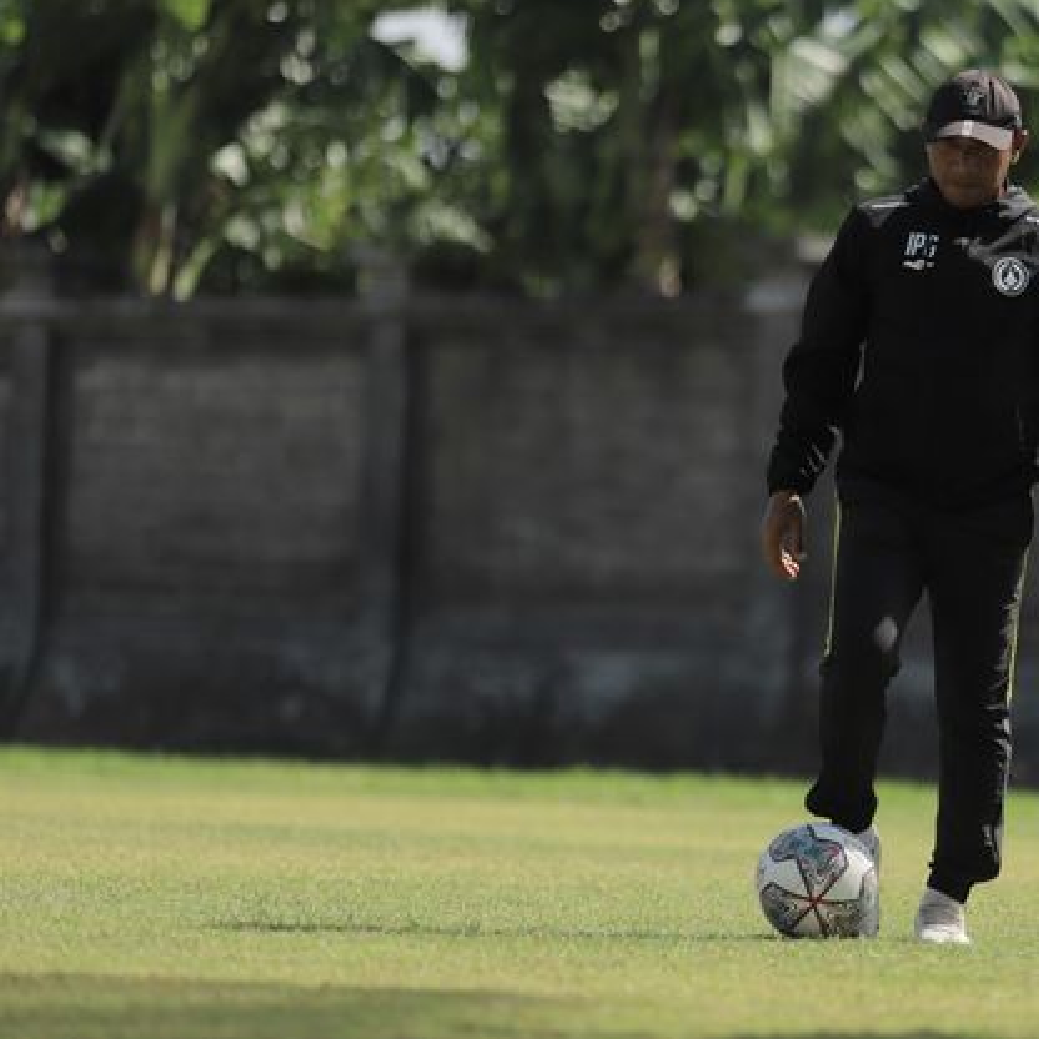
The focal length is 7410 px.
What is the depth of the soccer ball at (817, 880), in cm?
1660.9
